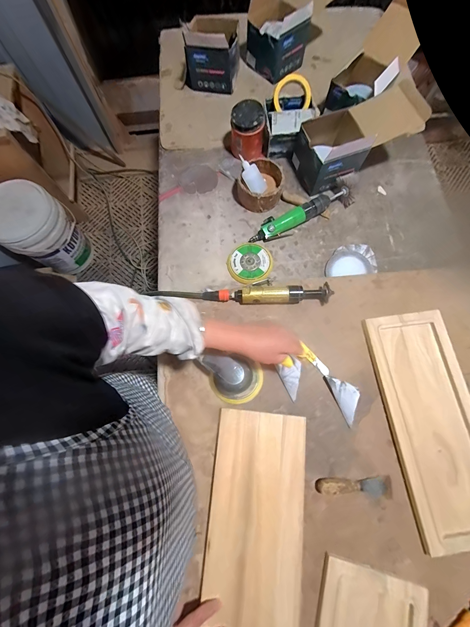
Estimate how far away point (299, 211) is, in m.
0.633
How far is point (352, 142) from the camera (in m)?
0.587
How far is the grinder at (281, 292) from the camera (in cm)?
60.0
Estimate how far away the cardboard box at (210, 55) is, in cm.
76.1
